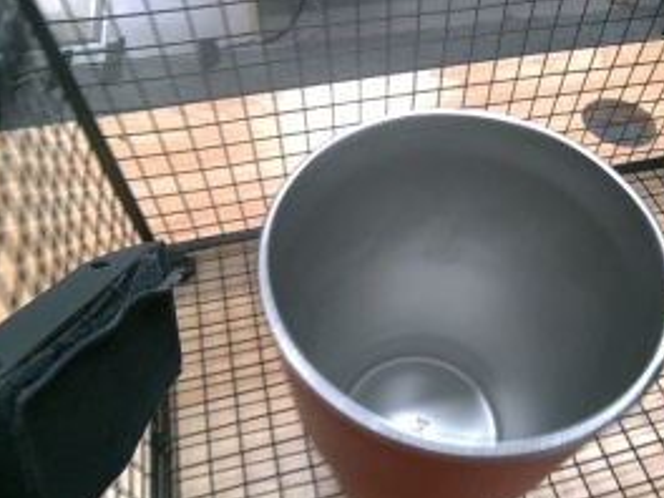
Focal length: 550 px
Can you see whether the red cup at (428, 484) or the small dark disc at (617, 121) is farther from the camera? the small dark disc
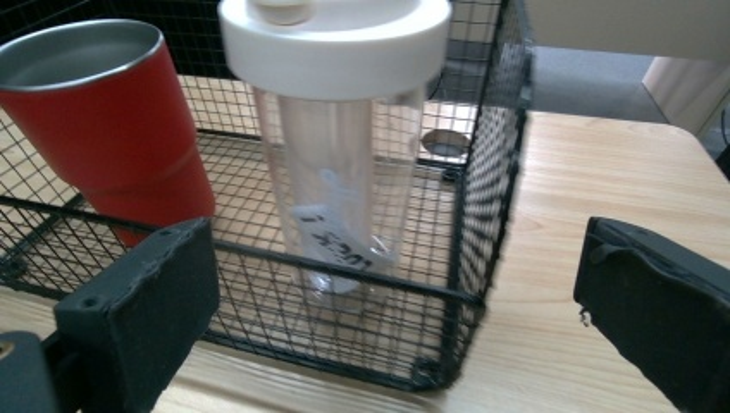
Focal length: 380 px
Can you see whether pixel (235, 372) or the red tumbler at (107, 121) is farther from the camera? pixel (235, 372)
